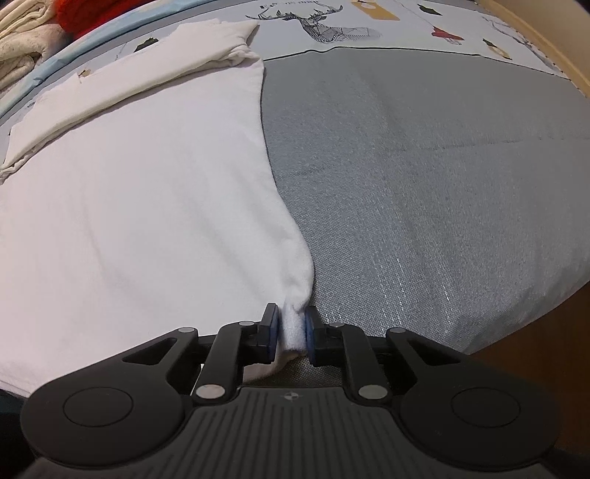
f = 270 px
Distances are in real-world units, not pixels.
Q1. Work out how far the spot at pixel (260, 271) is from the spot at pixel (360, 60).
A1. 29.4 cm

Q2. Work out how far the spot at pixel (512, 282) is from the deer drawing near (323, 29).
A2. 42.1 cm

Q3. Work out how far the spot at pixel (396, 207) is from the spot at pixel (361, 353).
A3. 14.7 cm

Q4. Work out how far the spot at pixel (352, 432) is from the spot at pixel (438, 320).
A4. 14.4 cm

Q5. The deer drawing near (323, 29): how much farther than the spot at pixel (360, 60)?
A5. 4.5 cm

